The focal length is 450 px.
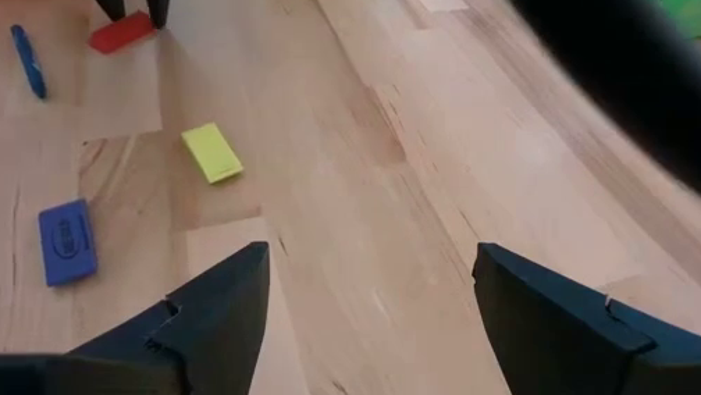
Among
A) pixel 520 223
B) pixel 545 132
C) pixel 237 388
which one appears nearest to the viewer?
pixel 237 388

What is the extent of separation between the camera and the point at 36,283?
20.1 centimetres

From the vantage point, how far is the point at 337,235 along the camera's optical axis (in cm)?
23.5

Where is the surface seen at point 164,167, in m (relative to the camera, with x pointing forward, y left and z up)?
(0.252, 0.105, 0.017)

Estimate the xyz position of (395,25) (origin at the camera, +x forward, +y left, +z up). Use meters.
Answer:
(0.374, -0.038, 0.144)

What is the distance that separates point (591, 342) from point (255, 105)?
25.9 cm

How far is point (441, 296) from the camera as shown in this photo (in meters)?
0.220

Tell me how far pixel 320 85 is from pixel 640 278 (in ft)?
0.728

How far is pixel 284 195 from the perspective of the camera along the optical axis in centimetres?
24.8

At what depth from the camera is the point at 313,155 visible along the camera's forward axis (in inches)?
10.64

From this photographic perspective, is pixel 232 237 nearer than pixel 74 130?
Yes

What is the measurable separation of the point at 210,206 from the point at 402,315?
11.3cm

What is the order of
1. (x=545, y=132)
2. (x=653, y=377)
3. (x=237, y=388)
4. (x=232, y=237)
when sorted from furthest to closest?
(x=545, y=132) > (x=232, y=237) > (x=237, y=388) > (x=653, y=377)

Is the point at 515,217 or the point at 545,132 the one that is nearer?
the point at 515,217

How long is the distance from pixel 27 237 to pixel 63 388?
0.739 ft

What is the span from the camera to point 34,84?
279mm

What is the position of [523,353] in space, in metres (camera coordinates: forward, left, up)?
(0.087, -0.032, -0.029)

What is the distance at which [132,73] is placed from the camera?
0.990ft

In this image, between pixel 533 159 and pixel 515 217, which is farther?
pixel 533 159

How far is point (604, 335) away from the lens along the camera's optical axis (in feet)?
0.216

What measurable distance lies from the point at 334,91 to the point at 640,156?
20.7cm

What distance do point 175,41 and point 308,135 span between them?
140mm

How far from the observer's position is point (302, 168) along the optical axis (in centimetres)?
26.2
